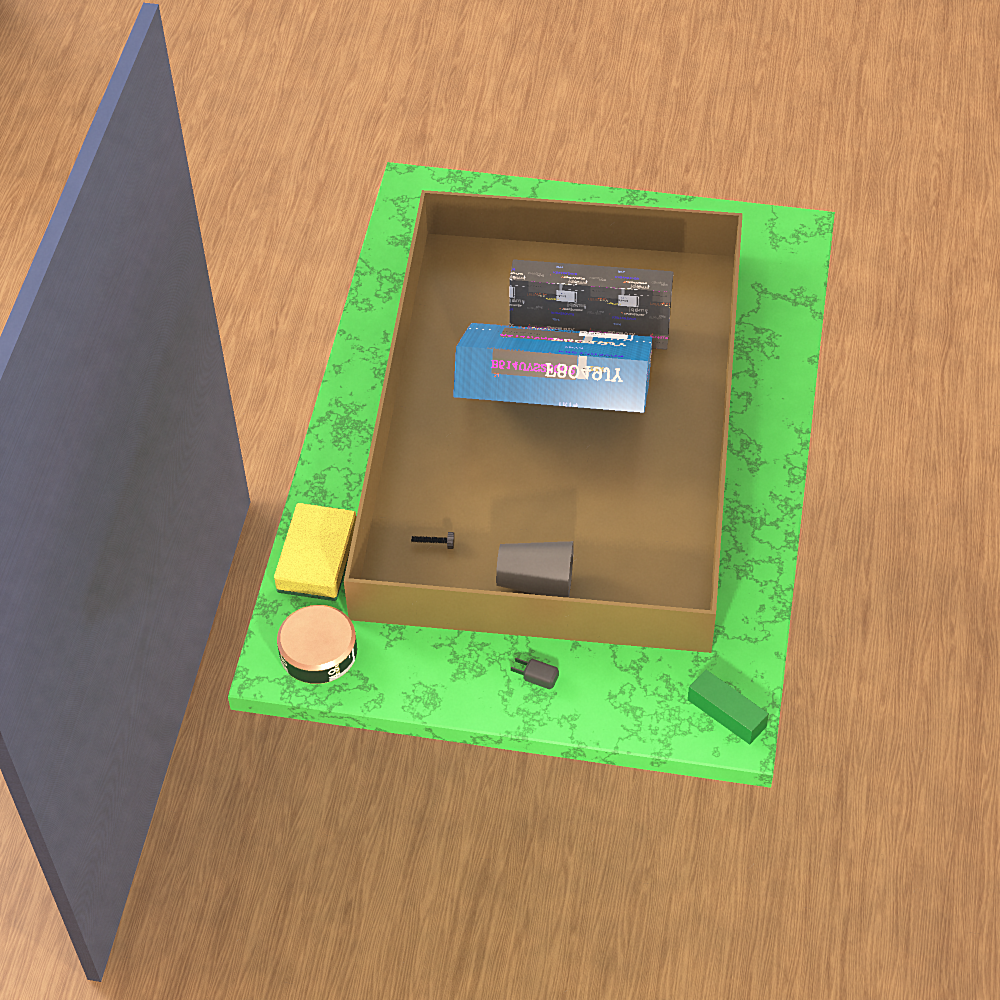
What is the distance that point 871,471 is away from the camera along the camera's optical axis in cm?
343.7

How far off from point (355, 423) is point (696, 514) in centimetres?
42.1

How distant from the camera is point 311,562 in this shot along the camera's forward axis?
230.0 centimetres

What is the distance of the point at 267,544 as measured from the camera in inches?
132.49

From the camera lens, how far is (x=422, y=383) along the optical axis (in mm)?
2491

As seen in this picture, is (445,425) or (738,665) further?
(445,425)

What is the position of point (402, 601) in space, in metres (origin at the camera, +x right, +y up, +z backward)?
(-0.106, -0.110, -2.247)

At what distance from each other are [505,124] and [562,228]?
1.404m

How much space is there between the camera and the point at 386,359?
2.519 meters

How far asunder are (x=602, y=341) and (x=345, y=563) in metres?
0.402

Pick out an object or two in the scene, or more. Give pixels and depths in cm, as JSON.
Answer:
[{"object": "cup", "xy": [536, 567], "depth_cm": 225.4}, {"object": "box", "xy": [553, 367], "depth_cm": 234.2}]

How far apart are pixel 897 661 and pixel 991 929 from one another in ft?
1.504

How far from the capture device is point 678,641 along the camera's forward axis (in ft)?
7.366

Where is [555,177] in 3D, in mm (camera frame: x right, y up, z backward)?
(104, 602, -3869)

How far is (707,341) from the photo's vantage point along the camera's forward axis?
8.284 feet

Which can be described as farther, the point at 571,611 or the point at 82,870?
the point at 82,870

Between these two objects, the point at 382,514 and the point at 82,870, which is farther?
the point at 82,870

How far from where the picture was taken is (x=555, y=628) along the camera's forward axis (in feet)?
7.393
